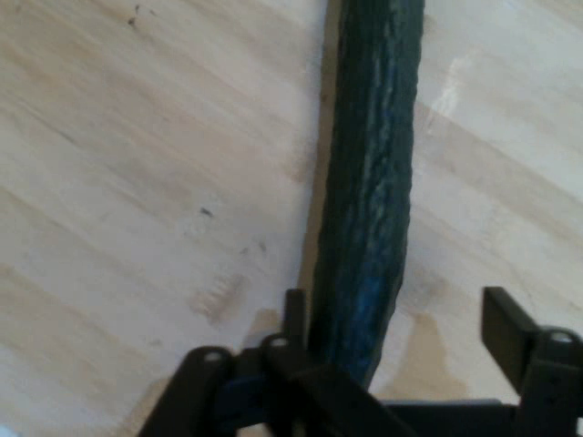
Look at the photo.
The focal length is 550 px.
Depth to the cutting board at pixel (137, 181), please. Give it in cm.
It's about 23.3 centimetres away.
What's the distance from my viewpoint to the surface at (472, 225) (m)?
It's 0.236 metres away.
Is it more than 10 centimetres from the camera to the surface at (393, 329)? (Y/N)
Y
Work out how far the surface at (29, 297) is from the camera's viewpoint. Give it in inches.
I'd estimate 8.6 inches.
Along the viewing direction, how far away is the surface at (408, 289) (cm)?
23.0 centimetres.
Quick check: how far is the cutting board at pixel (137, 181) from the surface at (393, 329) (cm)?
Roughly 12.3 centimetres.
